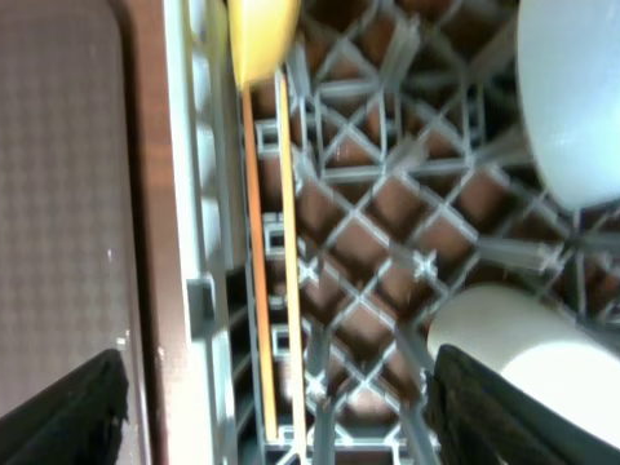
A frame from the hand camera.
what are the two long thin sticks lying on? the sticks are lying on a dark plastic rack with a criss-cross lattice.
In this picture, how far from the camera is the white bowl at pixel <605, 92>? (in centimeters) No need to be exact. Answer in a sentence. The white bowl at pixel <605, 92> is at a depth of 17cm.
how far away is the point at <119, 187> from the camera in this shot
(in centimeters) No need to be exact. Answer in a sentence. The range from the camera to the point at <119, 187> is 29cm.
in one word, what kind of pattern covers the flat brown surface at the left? dotted
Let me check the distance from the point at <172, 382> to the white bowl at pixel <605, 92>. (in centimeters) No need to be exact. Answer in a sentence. Going straight from the point at <172, 382> to the white bowl at pixel <605, 92> covers 30cm.
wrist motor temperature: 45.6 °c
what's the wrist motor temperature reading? 45.6 °c
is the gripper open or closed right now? it's open
